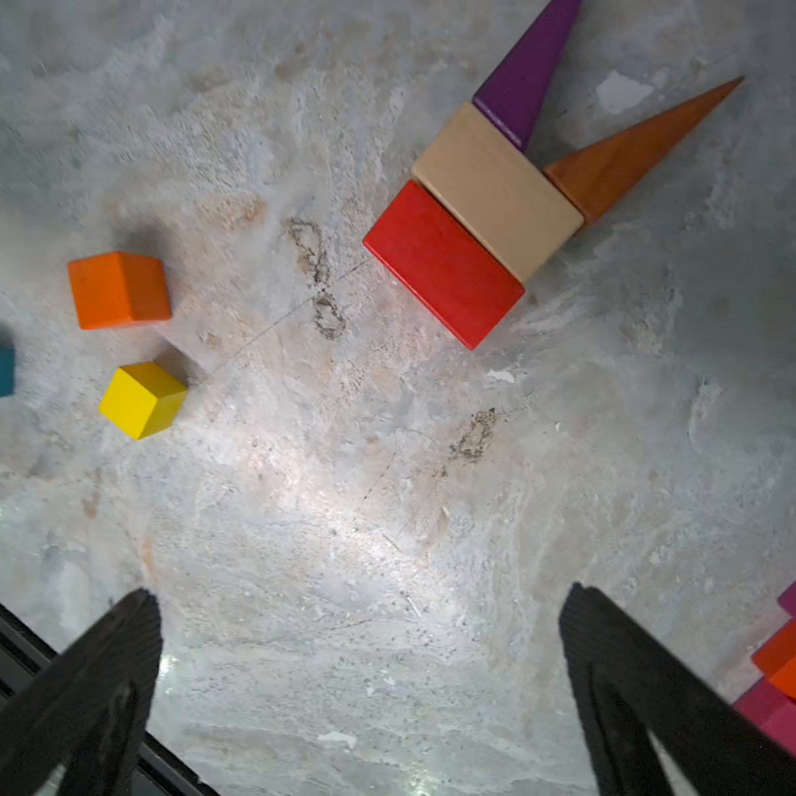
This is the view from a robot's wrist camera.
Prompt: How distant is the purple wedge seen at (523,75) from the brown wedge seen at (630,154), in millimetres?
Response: Roughly 46 mm in a straight line.

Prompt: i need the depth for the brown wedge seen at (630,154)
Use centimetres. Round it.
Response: I'd estimate 15 cm.

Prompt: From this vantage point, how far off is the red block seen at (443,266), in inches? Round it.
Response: About 7 in.

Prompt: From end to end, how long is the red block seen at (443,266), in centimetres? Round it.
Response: 6 cm or so.

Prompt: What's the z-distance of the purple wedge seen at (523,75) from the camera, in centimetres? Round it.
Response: Approximately 16 cm.

